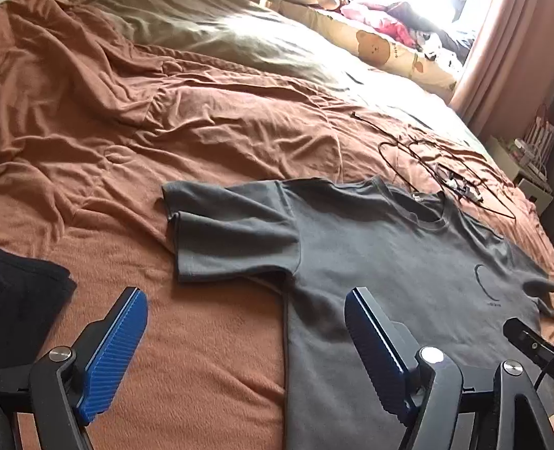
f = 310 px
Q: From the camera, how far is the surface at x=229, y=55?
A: 775 millimetres, roughly.
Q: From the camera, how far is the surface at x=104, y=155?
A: 451 millimetres, roughly.
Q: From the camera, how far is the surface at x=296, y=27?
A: 1103 millimetres, roughly.
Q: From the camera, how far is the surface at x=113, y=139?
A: 475 millimetres, roughly.
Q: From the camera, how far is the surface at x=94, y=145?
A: 449 millimetres, roughly.
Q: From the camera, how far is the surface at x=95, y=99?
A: 449 millimetres, roughly.
